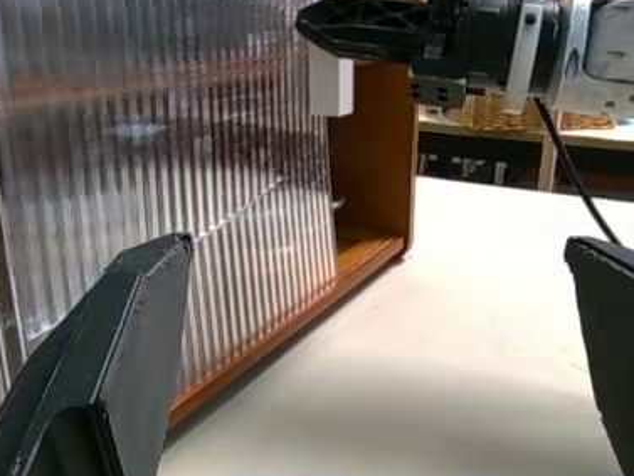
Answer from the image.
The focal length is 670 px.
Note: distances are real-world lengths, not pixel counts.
The estimated distance from point (24, 148) to point (599, 258) is 199 mm.
The vector from point (167, 101) to point (5, 78) has a length of 75 mm.
distance from point (36, 305) to point (189, 27) is roughly 133 mm
